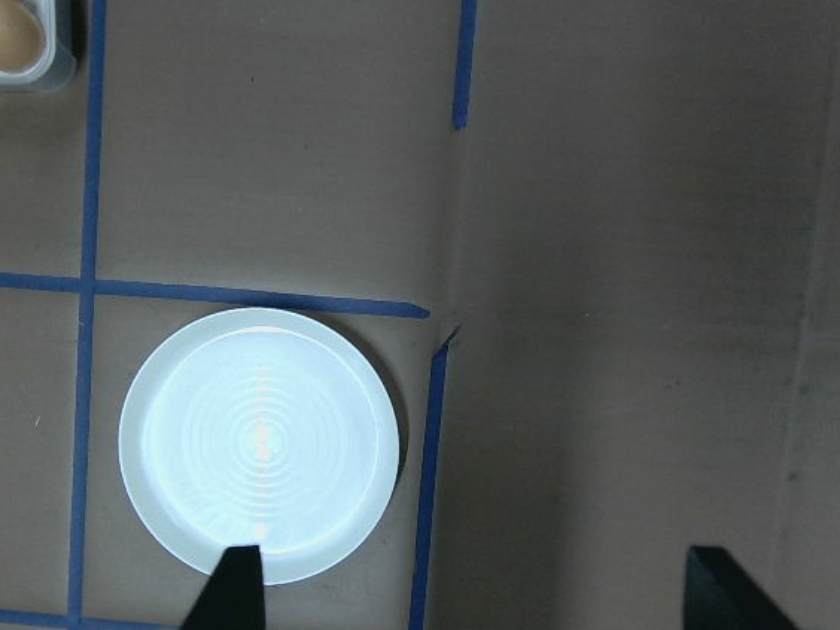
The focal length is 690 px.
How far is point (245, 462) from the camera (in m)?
0.46
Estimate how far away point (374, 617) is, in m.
0.47
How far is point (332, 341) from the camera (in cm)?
44.7
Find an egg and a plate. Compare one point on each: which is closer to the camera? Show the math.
Egg: at (0, 27), depth ≈ 39.2 cm
Plate: at (261, 443), depth ≈ 46.2 cm
Depths: 39.2 < 46.2
Answer: egg
